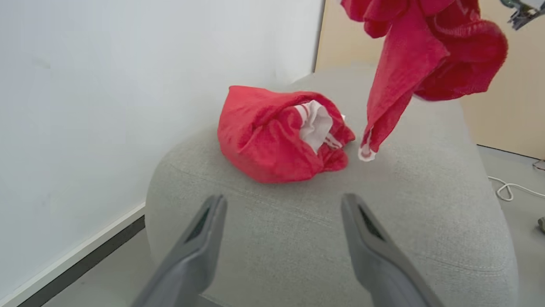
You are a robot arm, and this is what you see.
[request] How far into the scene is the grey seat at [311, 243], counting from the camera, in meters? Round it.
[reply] 0.36
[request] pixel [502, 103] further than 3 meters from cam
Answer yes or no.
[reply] No.
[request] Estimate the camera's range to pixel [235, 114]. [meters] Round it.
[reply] 0.40
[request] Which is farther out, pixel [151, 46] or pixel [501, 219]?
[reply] pixel [151, 46]
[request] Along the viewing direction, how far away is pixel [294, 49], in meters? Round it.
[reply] 1.35
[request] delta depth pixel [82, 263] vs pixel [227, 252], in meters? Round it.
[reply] 0.19
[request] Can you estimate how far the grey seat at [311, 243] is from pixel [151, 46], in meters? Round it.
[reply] 0.56
